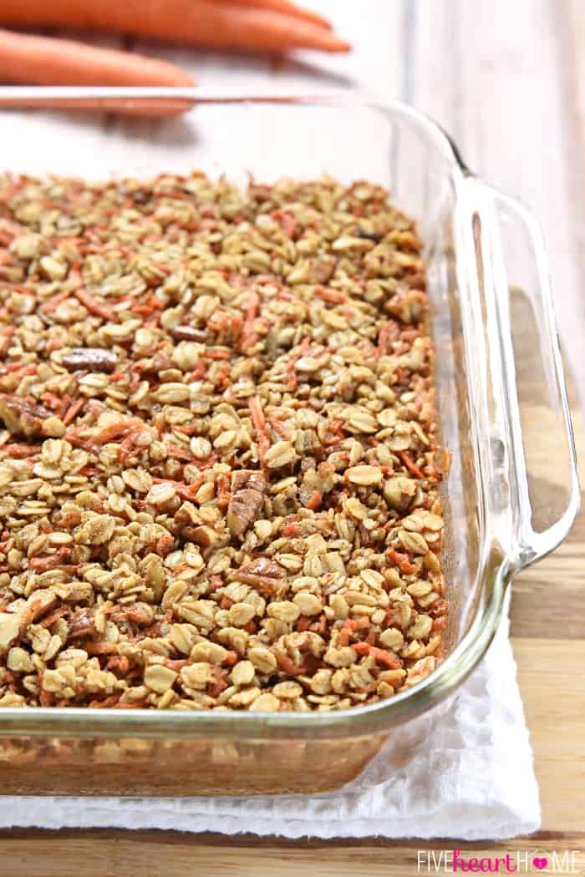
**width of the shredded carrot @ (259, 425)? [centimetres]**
about 0.3 centimeters

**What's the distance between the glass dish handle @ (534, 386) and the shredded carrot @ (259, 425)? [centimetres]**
about 8.2 centimeters

